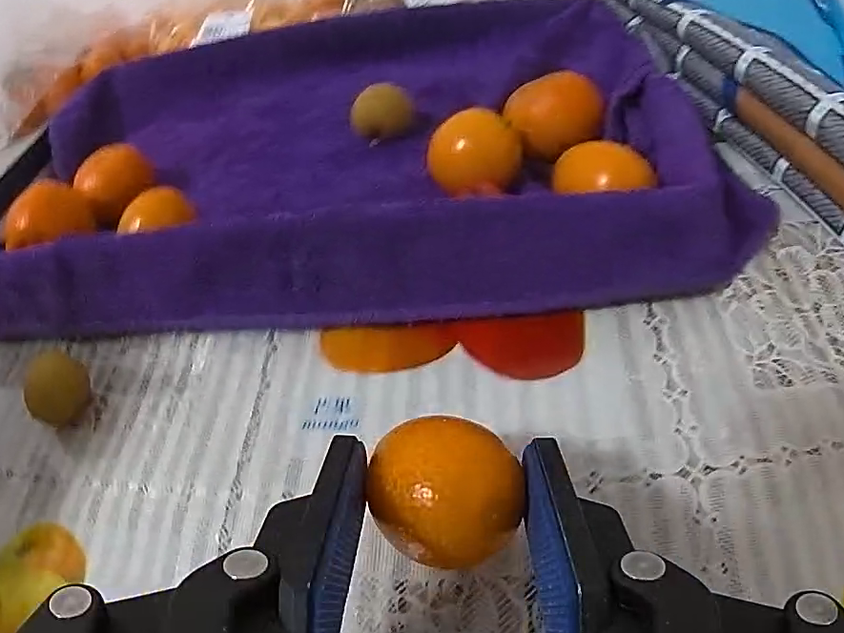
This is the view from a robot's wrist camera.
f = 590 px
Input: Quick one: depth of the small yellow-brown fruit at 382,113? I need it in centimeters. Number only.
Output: 25.0
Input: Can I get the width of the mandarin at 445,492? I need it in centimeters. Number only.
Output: 2.9
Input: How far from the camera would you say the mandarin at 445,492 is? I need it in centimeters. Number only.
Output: 10.4
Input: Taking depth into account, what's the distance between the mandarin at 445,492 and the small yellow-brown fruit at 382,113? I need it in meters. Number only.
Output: 0.190
